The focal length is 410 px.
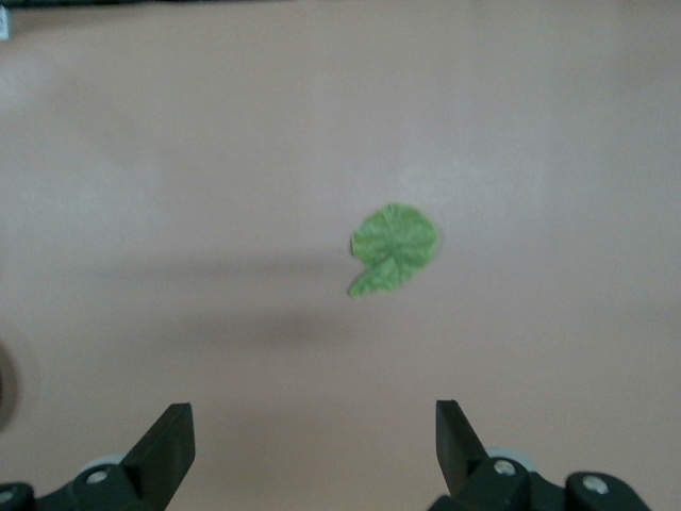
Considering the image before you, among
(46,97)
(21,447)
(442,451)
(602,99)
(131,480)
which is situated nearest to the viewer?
(131,480)

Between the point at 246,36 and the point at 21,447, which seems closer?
the point at 246,36

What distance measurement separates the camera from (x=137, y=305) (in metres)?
0.60

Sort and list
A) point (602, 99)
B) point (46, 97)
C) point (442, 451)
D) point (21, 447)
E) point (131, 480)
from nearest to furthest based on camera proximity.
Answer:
point (131, 480)
point (442, 451)
point (602, 99)
point (46, 97)
point (21, 447)

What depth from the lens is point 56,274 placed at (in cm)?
60.7

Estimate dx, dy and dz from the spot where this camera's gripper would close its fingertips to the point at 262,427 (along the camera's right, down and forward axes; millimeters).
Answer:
(-110, 194, 448)

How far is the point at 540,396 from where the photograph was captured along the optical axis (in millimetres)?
587

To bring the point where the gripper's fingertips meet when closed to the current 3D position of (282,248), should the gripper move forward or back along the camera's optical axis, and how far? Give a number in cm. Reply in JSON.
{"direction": "forward", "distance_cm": 42.5}

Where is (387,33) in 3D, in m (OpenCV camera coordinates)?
(0.061, -0.305, 0.557)

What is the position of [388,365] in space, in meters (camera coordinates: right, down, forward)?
(0.066, 0.157, 0.595)

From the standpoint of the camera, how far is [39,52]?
0.58m

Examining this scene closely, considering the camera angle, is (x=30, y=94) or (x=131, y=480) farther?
(x=30, y=94)

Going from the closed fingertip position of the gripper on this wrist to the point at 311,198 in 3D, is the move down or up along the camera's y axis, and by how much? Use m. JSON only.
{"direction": "up", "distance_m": 0.142}

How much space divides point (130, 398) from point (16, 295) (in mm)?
231

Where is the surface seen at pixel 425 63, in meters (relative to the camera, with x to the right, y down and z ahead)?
(0.112, -0.264, 0.558)

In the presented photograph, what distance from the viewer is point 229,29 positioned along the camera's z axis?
0.57 m

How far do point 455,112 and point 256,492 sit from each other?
62.7 cm

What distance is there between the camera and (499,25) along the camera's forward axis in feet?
1.80

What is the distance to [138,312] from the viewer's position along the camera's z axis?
60.6cm

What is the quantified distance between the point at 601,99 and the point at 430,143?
23.6 cm

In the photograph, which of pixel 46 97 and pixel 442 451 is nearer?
pixel 442 451

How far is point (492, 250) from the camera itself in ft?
1.88

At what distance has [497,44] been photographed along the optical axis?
55.1 cm

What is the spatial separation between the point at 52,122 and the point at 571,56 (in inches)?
28.82

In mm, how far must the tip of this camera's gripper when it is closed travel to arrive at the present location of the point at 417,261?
435

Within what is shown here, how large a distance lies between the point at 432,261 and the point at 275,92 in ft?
1.06

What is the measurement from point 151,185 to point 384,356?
416mm
